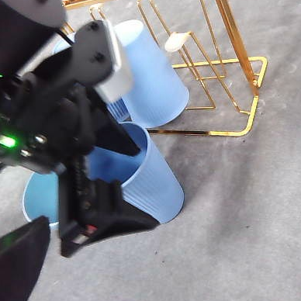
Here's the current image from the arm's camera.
| gripper lateral delta to the cup at (149, 182) | Left: 2.8 centimetres |
| fingertip advance needed to reach the cup at (149, 182) | 19.3 centimetres |
